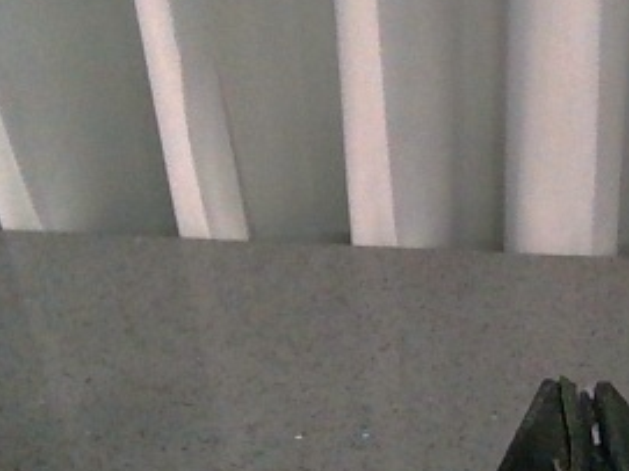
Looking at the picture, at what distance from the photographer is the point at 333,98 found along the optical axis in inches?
24.79

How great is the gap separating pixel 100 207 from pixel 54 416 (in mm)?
227

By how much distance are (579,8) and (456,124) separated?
0.13 meters

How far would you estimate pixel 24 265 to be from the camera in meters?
0.67

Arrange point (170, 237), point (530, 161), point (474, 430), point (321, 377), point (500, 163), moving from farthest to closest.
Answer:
point (170, 237), point (500, 163), point (530, 161), point (321, 377), point (474, 430)

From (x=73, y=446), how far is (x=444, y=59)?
1.013 feet

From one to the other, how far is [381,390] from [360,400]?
1.4 centimetres

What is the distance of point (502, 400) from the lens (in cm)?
49.5

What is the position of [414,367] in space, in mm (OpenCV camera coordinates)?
(58, 75, 530)

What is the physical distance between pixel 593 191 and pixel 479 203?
0.316 feet

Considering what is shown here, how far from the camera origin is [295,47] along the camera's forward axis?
615 mm

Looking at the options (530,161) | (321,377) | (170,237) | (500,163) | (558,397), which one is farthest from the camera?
(170,237)

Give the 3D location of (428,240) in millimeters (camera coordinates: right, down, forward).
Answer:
(81, 3, 648)

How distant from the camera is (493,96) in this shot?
608mm

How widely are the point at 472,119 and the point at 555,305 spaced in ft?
0.46

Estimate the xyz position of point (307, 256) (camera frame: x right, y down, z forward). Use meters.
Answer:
(-0.003, 0.014, 0.643)

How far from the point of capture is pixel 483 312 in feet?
1.86

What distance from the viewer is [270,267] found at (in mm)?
636

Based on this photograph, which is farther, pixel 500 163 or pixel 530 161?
pixel 500 163

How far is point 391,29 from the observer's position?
552mm

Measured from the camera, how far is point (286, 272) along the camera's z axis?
0.63 metres

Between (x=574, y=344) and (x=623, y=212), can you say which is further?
(x=623, y=212)
